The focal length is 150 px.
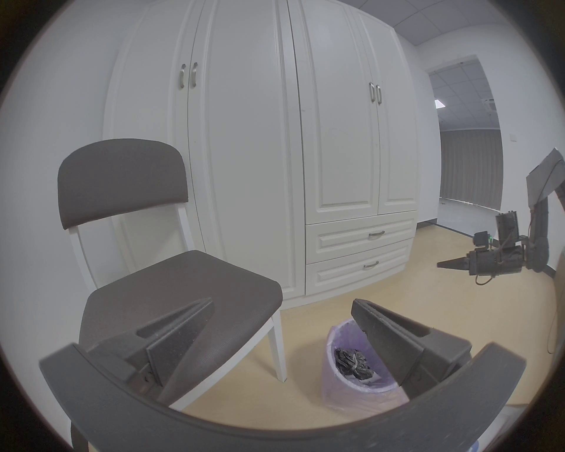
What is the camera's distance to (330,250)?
672mm

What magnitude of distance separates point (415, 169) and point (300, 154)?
2.396 feet

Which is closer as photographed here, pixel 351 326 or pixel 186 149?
pixel 351 326

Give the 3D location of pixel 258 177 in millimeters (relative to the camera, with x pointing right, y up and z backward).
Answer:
(-85, 171, -516)

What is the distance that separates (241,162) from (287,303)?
66.6cm

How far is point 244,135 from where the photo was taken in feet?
1.519

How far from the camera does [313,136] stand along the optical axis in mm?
516

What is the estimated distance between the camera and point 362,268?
2.504 ft

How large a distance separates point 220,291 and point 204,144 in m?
0.457

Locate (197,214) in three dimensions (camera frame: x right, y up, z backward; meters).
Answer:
(-0.304, 0.044, -0.499)

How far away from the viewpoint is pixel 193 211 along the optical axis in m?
0.492

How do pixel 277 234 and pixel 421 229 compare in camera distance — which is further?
pixel 421 229

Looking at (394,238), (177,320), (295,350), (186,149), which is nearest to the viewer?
(177,320)

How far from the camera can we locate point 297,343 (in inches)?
21.15

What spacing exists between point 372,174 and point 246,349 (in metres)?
0.773

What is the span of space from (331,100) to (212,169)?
0.534 m

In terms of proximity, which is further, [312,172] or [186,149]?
[312,172]

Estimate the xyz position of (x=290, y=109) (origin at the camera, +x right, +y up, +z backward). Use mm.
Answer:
(30, 424, -469)

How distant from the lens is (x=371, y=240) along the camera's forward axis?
0.721m

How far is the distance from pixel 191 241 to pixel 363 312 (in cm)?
52.8

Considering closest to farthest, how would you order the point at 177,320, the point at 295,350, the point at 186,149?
the point at 177,320 < the point at 186,149 < the point at 295,350

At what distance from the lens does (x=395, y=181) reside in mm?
665

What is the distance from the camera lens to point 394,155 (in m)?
0.622
